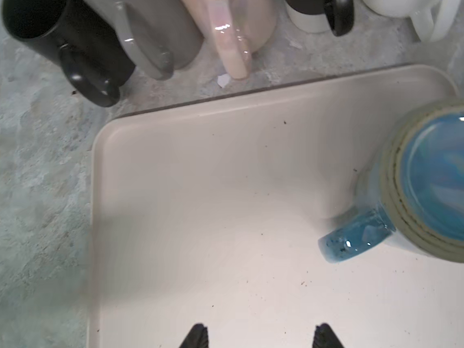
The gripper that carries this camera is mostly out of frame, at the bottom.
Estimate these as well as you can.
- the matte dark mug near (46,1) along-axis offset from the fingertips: 10.9 in
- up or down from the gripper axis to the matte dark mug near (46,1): up
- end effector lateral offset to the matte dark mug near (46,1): 8.9 in left
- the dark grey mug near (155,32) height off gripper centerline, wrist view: 3.6 in up
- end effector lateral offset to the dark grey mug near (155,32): 3.9 in left
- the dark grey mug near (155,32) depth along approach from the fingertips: 9.2 in
